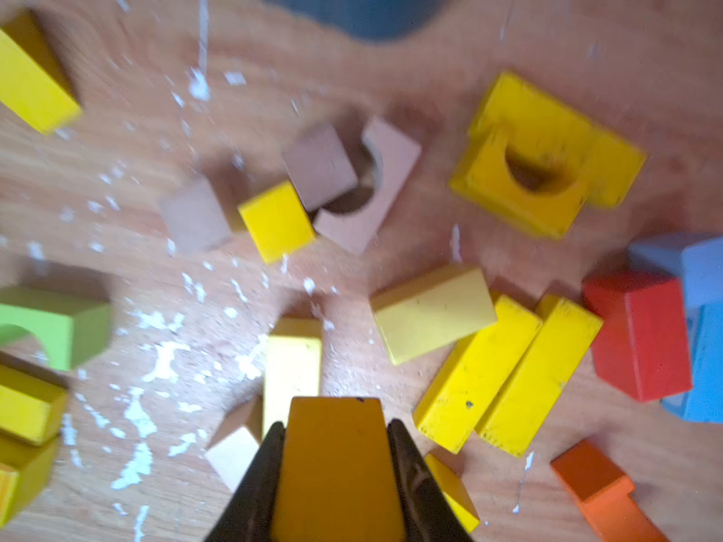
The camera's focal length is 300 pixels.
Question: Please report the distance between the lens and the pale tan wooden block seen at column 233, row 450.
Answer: About 166 mm.

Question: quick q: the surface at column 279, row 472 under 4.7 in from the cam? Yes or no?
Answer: Yes.

